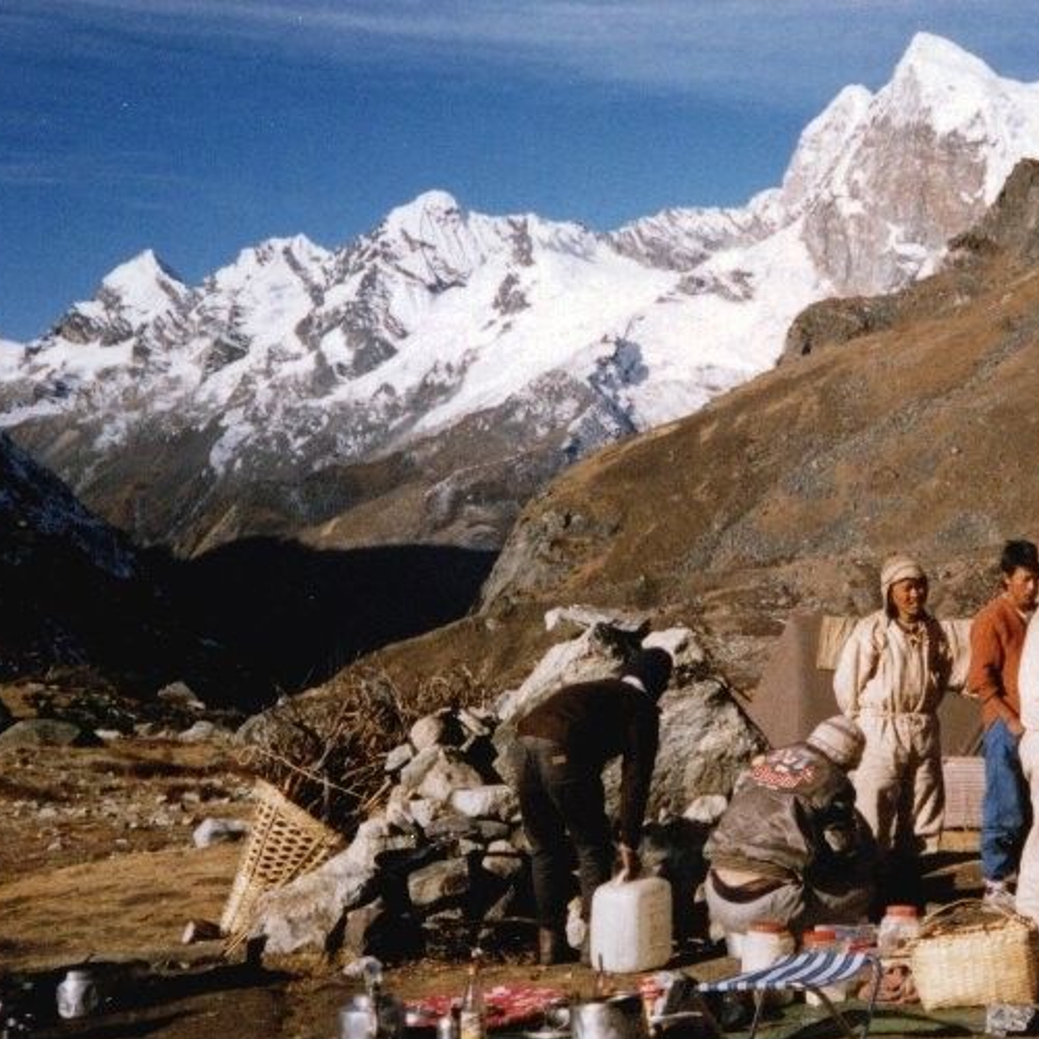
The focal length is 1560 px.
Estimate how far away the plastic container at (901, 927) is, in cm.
718.6
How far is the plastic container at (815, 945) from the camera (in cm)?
713.3
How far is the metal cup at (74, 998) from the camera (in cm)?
760.2
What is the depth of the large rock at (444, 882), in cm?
875.0
